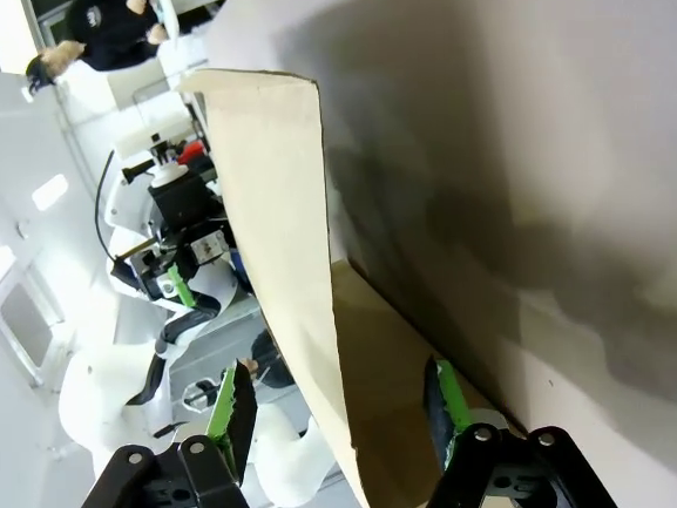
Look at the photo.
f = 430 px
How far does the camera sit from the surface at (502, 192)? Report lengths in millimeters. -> 133 mm
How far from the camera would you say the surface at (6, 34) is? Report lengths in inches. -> 154.2 in
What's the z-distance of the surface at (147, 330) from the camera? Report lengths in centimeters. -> 508.2 cm
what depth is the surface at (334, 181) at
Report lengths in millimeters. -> 318 mm
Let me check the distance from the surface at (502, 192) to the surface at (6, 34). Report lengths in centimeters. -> 659.2 cm
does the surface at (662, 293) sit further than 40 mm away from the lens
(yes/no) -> yes
